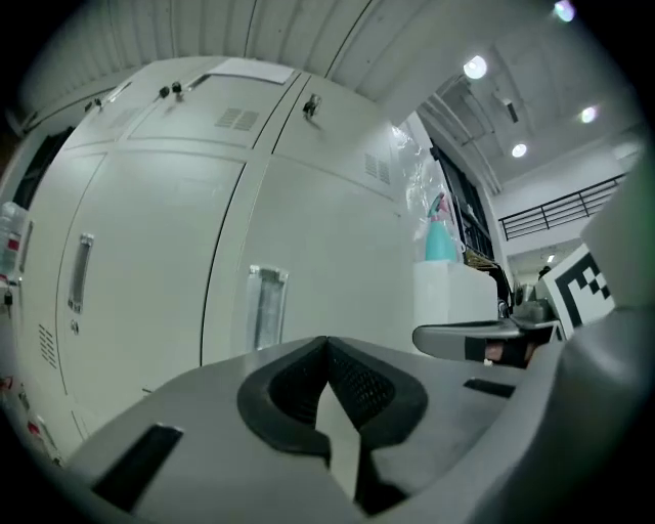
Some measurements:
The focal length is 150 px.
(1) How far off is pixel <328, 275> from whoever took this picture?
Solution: 7.5 inches.
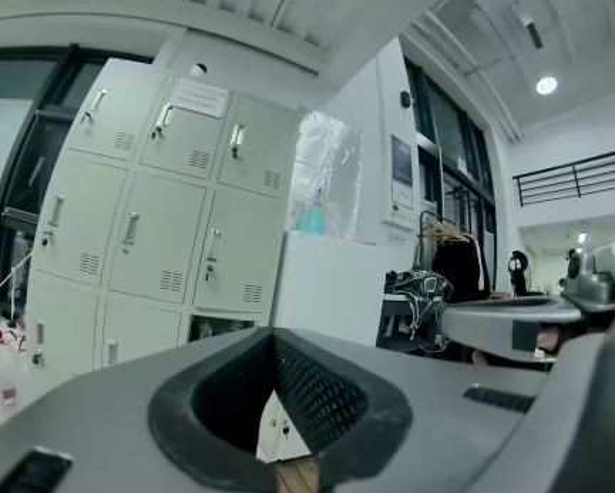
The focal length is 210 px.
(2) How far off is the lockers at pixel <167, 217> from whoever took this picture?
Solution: 23.1 inches.
